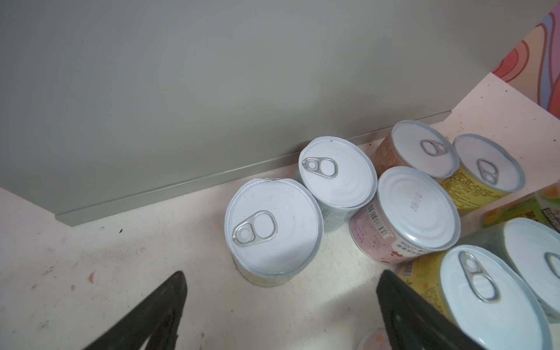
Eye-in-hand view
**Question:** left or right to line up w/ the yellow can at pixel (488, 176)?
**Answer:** right

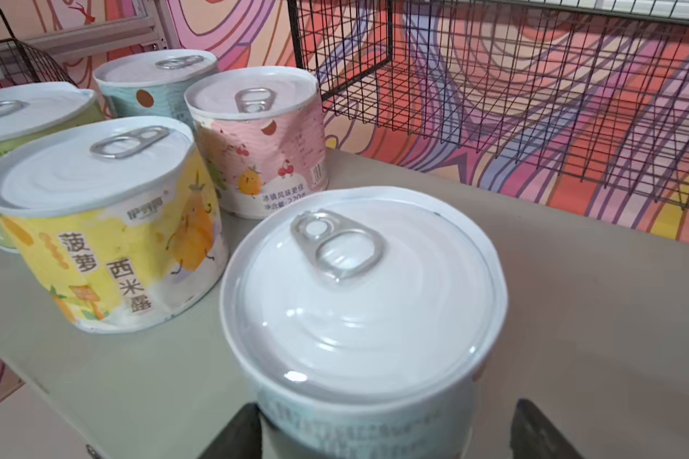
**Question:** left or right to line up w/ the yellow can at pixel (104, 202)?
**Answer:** left

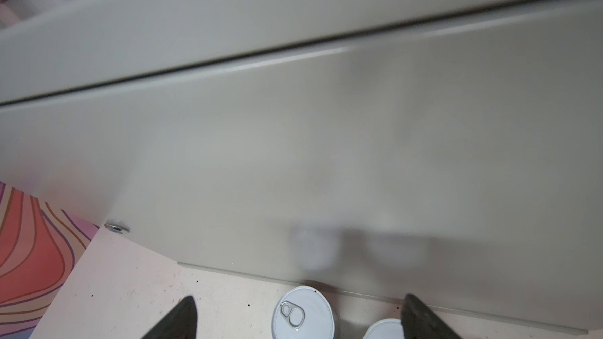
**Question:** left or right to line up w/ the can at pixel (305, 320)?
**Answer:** right

